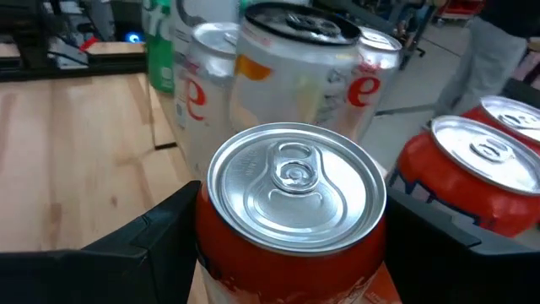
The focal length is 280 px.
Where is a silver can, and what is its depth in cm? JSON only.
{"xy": [297, 49], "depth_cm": 10.5}
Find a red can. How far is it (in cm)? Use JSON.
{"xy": [501, 112], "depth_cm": 17.5}
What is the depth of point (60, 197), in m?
0.38
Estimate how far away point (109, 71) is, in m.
0.64
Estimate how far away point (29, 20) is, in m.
0.49
